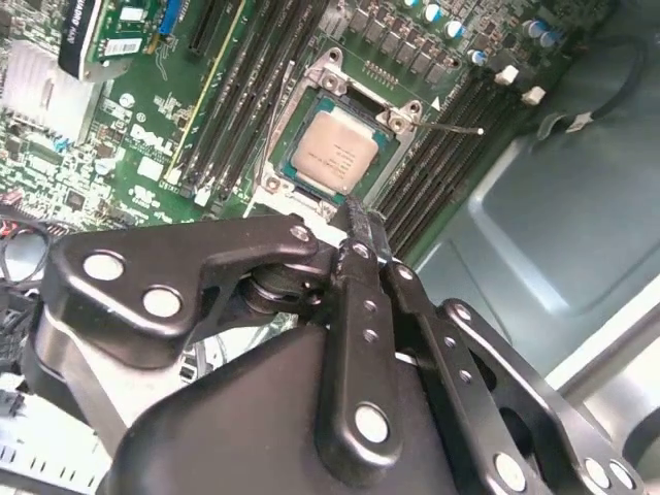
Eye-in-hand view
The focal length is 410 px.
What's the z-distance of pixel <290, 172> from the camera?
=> 258 mm.
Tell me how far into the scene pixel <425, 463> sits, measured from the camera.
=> 68 mm.
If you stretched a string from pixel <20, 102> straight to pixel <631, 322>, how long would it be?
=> 313 mm.
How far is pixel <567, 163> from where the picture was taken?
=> 207 mm.
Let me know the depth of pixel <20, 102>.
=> 233 mm.
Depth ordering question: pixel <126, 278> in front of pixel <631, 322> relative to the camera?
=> Yes.
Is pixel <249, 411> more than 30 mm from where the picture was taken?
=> Yes.
